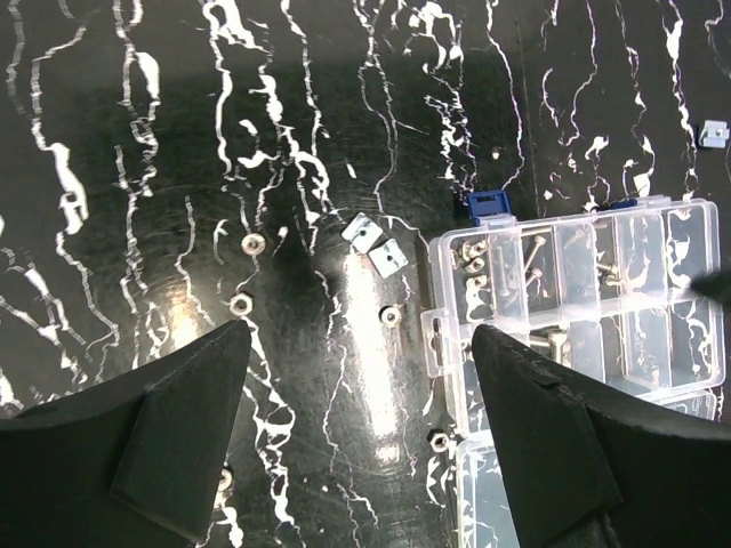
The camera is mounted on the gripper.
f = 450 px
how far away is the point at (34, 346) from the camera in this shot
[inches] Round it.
10
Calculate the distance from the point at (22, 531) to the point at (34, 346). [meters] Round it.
0.26
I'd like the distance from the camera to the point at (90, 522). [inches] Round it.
3
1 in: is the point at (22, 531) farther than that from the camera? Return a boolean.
true
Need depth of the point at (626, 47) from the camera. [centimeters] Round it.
32
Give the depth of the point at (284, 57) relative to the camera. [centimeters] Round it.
28
